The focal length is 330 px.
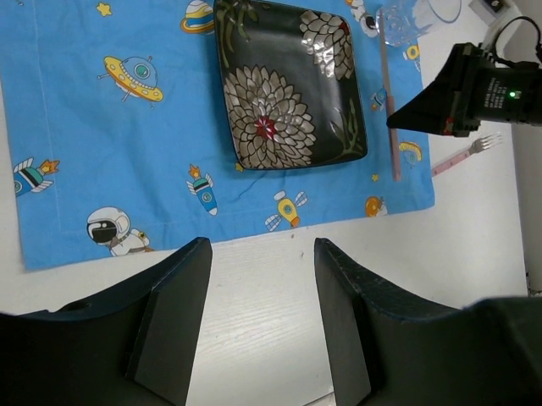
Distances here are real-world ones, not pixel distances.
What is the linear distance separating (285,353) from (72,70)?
364 millimetres

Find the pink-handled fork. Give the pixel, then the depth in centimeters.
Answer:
[461,155], 58.7 centimeters

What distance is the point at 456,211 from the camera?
57.2cm

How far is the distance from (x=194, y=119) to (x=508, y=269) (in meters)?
0.665

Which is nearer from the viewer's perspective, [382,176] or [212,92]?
[212,92]

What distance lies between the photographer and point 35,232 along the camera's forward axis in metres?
0.274

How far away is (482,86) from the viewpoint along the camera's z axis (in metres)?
0.349

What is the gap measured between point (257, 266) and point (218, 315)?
69 mm

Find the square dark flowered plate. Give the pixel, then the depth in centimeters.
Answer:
(288, 80), 40.0 centimeters

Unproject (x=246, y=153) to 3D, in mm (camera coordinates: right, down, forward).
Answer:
(-28, -58, 355)

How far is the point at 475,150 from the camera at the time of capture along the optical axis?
1.994 feet

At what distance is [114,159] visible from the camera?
1.007 ft

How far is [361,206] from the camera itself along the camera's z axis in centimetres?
45.9

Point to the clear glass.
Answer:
[406, 19]

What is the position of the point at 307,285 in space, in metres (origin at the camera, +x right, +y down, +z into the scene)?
(0.042, 0.096, 0.408)

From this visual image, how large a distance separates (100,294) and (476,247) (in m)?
0.661

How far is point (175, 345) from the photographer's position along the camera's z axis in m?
0.099

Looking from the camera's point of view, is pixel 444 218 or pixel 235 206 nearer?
pixel 235 206

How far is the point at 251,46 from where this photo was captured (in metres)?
0.372

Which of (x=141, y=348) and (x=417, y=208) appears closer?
(x=141, y=348)
